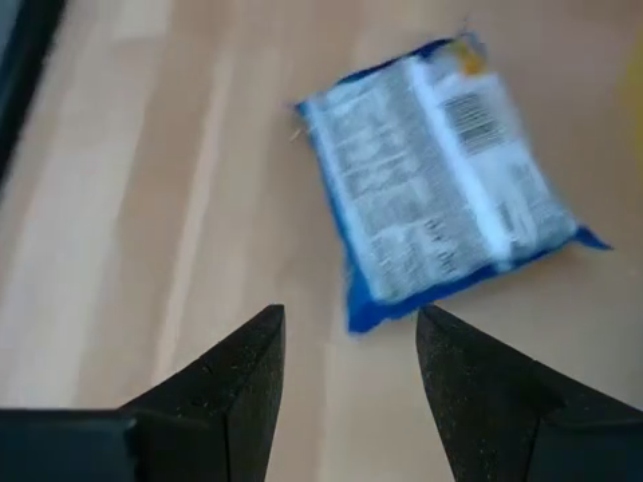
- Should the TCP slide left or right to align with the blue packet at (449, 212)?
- right
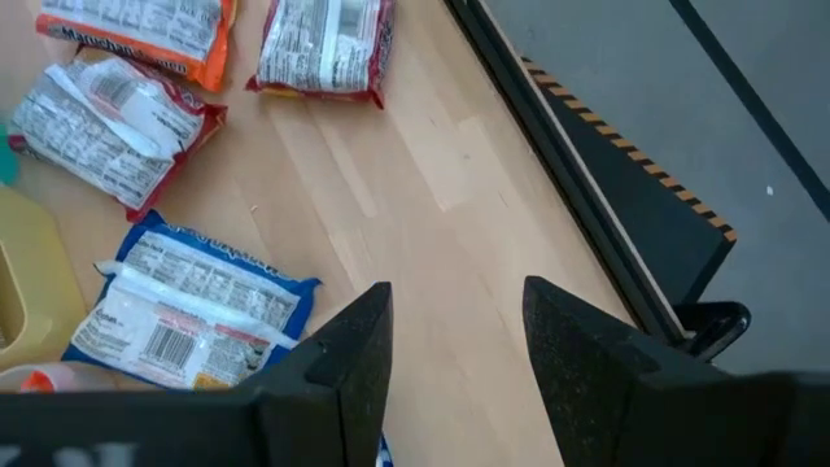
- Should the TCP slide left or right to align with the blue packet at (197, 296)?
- left
